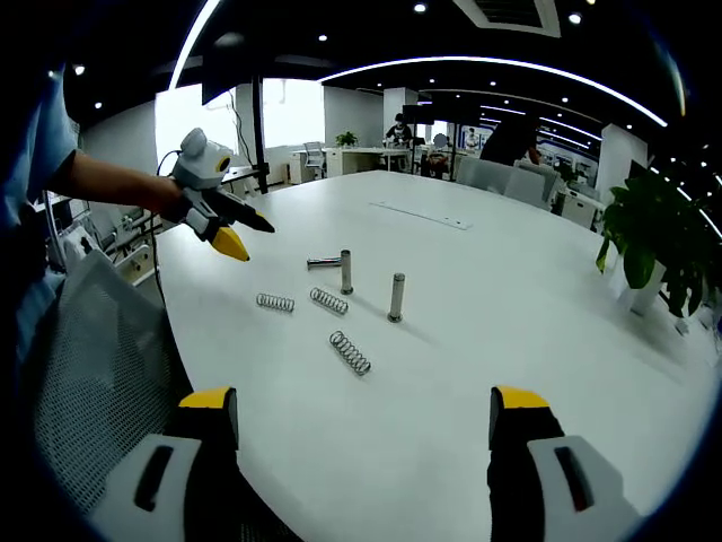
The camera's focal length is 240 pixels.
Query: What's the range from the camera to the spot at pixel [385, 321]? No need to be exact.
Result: 27 cm.
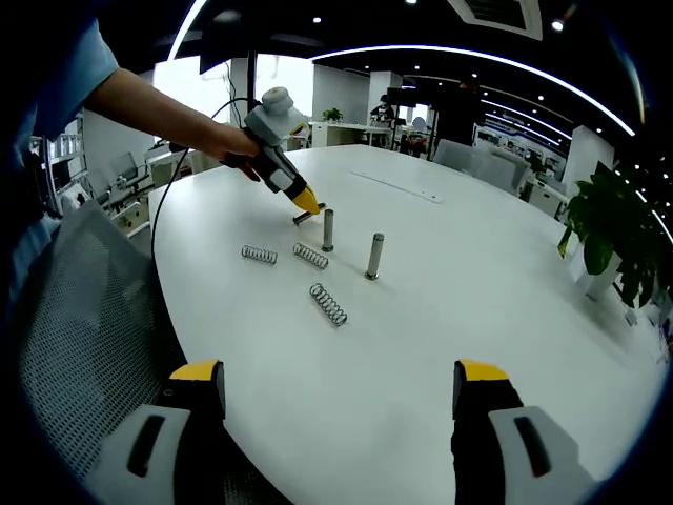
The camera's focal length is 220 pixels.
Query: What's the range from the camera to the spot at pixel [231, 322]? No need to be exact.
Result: 20 cm.
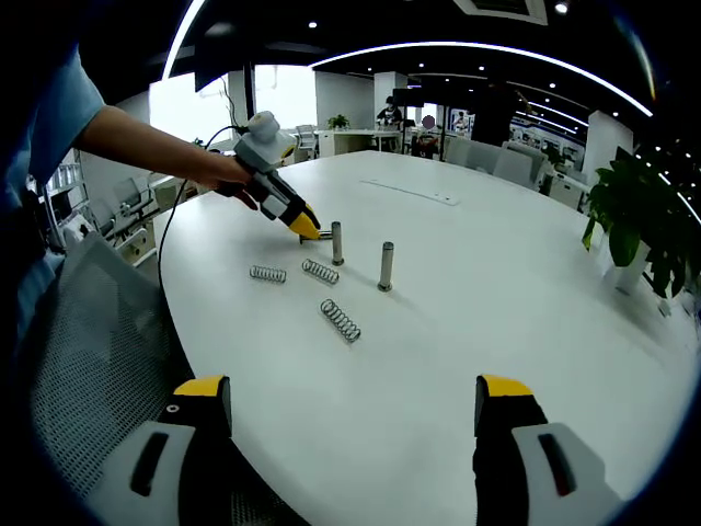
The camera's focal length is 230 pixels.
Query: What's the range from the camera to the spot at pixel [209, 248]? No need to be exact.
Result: 36 cm.
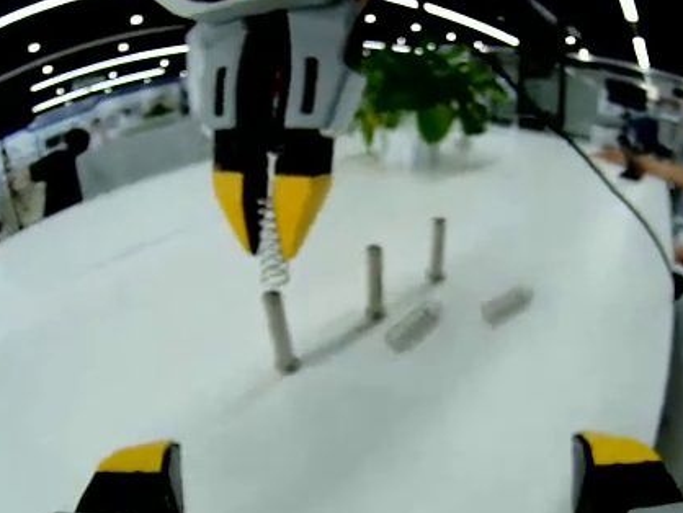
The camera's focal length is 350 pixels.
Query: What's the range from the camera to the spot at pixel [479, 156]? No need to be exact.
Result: 86 cm.
